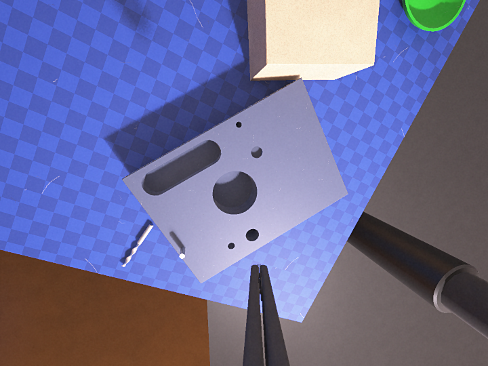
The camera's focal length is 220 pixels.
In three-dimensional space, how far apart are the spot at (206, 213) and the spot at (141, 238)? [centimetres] 8.3
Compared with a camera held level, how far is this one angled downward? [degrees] 72
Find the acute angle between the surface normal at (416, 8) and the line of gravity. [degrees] 0
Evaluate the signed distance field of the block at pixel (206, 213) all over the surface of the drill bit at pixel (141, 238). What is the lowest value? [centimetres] 1.2
